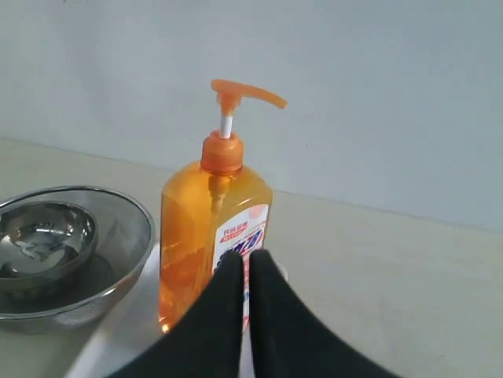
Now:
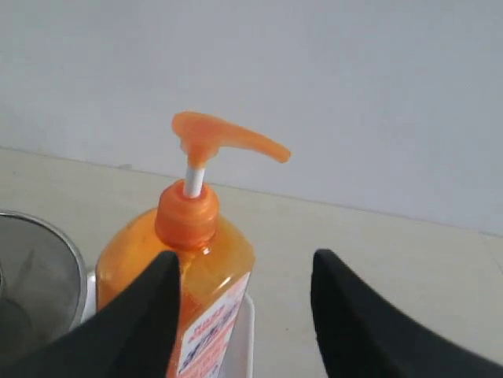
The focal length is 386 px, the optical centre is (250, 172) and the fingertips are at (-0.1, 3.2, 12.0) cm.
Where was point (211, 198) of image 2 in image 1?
[238, 142]
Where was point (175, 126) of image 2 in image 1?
[213, 85]
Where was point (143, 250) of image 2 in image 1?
[194, 179]
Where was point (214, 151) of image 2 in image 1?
[238, 102]
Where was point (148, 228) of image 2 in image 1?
[197, 167]
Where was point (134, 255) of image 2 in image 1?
[188, 183]
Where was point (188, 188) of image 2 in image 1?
[222, 132]
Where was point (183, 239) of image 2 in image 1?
[218, 167]
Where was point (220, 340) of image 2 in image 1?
[244, 257]
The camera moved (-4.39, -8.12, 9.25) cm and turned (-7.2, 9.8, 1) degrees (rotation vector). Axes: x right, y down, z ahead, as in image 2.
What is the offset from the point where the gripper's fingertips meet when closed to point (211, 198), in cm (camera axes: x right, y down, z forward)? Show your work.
Same point in image 1: (238, 142)
Lens distortion: small
Corrected for the turn = (238, 142) rotated by (7.2, -9.8, -1) degrees = (169, 92)
Parallax in y = 92 - 198 = -106 px
Pixels from centre = 92 - 172 = -80 px
Depth = (focal length · move down - pixels from centre · move ahead) / parallax = (386 · (-8.12) - (-80) · 9.25) / (-106) = (-3134.32 - (-740)) / (-106) = -2394.32 / (-106) = 22.6 cm
Right of the camera = (x - centre x) · depth / focal length = (211 - 250) · 22.6 / 386 = -2.3 cm
Down from the camera = (y - centre y) · depth / focal length = (198 - 172) · 22.6 / 386 = 1.5 cm
Offset = (right, down, depth) - fingertips = (-2.3, 1.5, 22.6) - (-0.1, 3.2, 12.0) = (-2.2, -1.7, 10.6) cm
If I closed now, would that point be between the fingertips? no
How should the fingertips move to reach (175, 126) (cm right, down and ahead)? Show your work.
Same point in image 1: (213, 85)
Lens distortion: small
Corrected for the turn = (213, 85) rotated by (7.2, -9.8, -1) degrees = (140, 30)
Parallax in y = 30 - 126 = -96 px
Pixels from centre = 30 - 172 = -142 px
Depth = (focal length · move down - pixels from centre · move ahead) / parallax = (386 · (-8.12) - (-142) · 9.25) / (-96) = (-3134.32 - (-1313.5)) / (-96) = -1820.82 / (-96) = 19.0 cm
Right of the camera = (x - centre x) · depth / focal length = (175 - 250) · 19.0 / 386 = -3.7 cm
Down from the camera = (y - centre y) · depth / focal length = (126 - 172) · 19.0 / 386 = -2.3 cm
Offset = (right, down, depth) - fingertips = (-3.7, -2.3, 19.0) - (-0.1, 3.2, 12.0) = (-3.6, -5.5, 7.0) cm
If I closed now, would that point be between the fingertips? no
